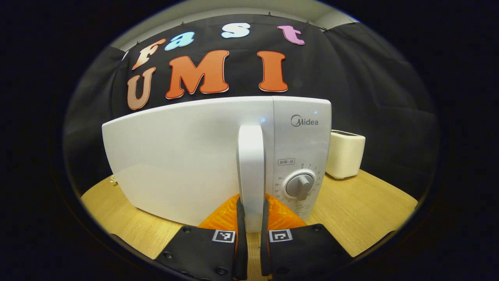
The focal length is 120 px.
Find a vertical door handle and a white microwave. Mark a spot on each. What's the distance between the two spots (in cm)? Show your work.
Vertical door handle: pixel (250, 164), depth ≈ 9.6 cm
White microwave: pixel (183, 155), depth ≈ 12.5 cm
Gap in the image plane ≈ 7.6 cm
Depth gap = 12.5 − 9.6 = 2.9 cm
Straight-line distance = √(gap in the image plane² + depth gap²) = √(7.6² + 2.9²) = 8.1 cm
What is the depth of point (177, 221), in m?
0.162
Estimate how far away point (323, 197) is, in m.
0.264
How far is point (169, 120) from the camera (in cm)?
11.6
